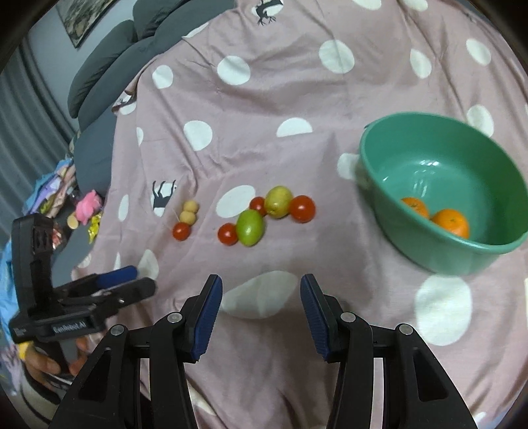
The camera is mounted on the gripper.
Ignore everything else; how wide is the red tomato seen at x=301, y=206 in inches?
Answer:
1.3 inches
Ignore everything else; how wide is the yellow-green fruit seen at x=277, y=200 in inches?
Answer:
1.2 inches
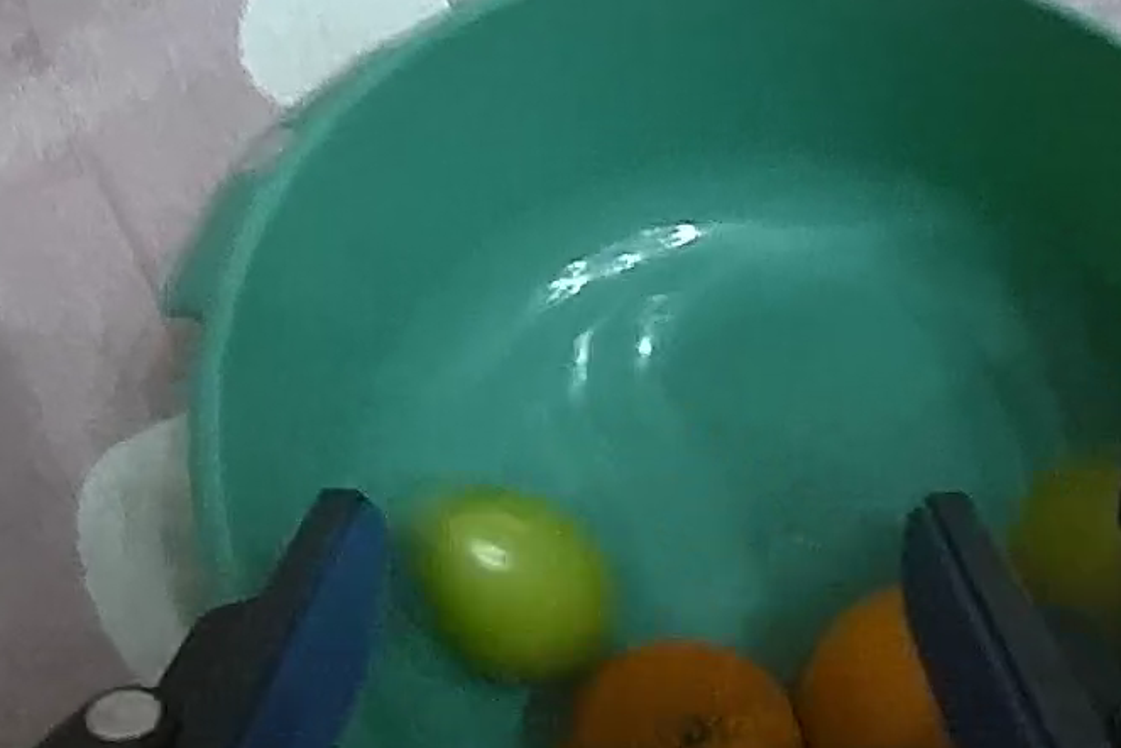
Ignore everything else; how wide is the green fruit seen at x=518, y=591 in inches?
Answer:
1.2 inches
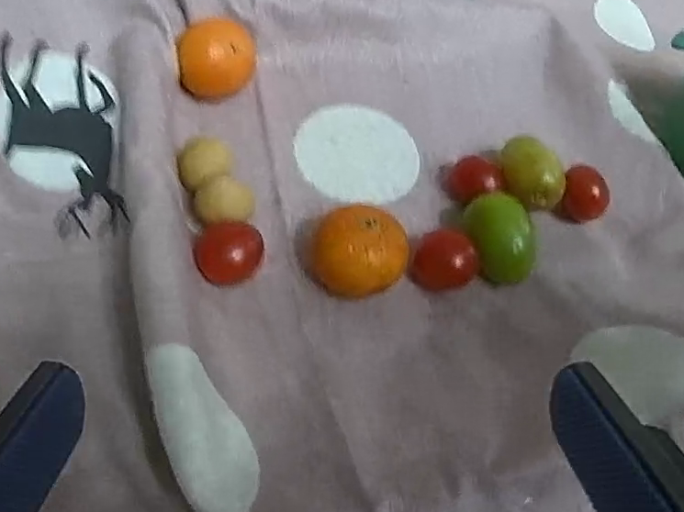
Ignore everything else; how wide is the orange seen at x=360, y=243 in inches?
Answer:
1.6 inches
